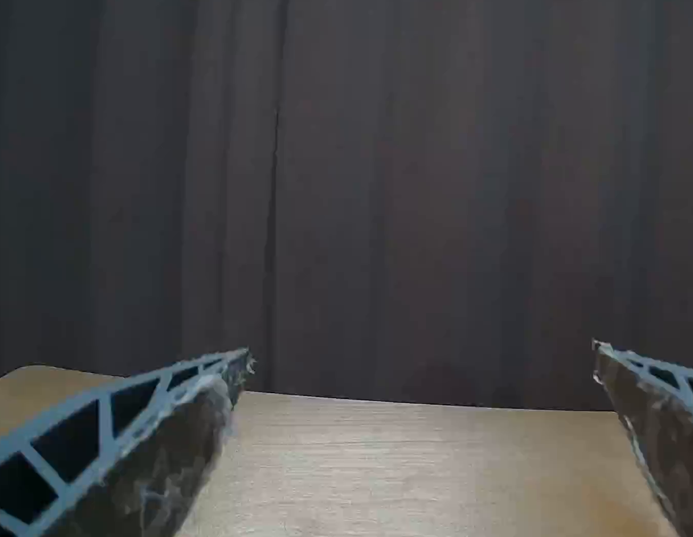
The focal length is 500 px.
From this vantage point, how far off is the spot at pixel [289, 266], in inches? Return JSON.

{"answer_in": 35.8}

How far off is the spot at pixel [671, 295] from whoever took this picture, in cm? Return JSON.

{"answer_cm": 81.8}

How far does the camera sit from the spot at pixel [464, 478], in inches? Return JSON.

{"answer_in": 11.8}

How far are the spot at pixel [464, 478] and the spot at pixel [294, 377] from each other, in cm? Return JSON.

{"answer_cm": 67.3}

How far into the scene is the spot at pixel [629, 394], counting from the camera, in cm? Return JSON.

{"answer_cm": 8.9}

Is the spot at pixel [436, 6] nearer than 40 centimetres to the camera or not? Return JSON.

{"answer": false}

